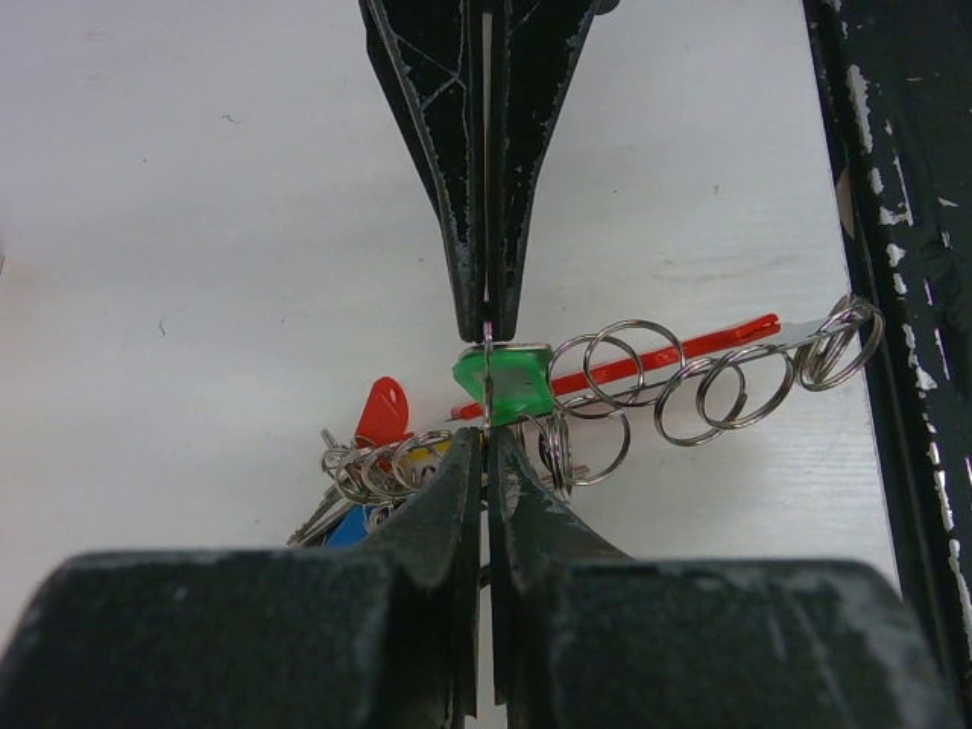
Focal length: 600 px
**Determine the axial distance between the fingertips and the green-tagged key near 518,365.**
Roughly 0.8 cm.

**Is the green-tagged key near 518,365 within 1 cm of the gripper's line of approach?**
No.

